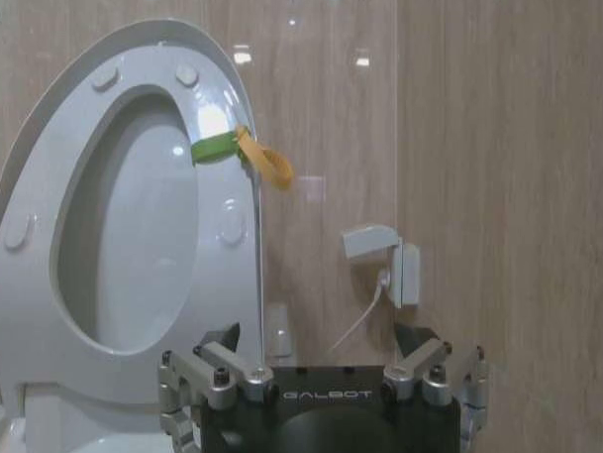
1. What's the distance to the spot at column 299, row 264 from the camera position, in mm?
approx. 640 millimeters
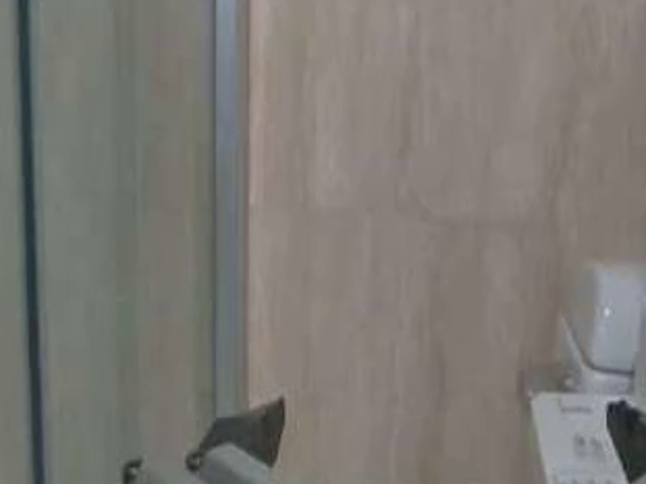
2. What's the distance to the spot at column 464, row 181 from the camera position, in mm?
approx. 796 millimeters
